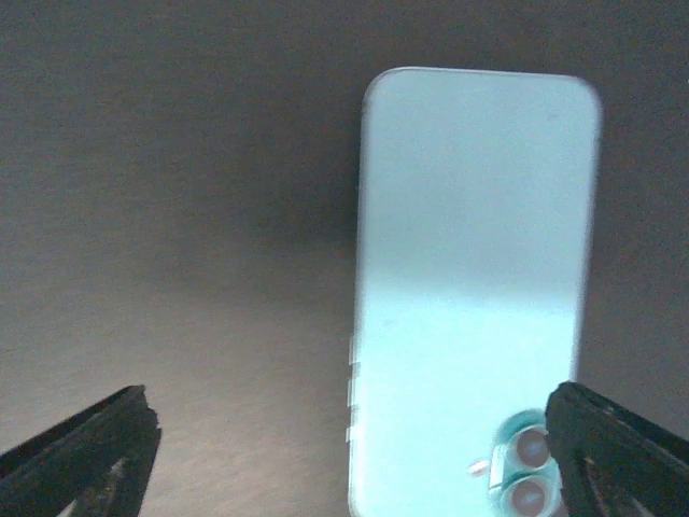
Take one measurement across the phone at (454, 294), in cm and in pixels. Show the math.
True size: about 7.5 cm
Edge pixels: (356, 290), (581, 301)
Size in the image = sqrt((581 - 356)^2 + (301 - 290)^2) = 225 px
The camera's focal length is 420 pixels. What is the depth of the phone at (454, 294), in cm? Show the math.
Depth = focal length * true size / size in the image = 420 * 7.5 / 225 = 14.0 cm
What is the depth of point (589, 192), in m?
0.14
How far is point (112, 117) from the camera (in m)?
0.13
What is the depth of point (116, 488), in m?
0.08
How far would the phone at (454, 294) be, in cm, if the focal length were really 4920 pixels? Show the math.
Depth = focal length * true size / size in the image = 4920 * 7.5 / 225 = 164.0 cm
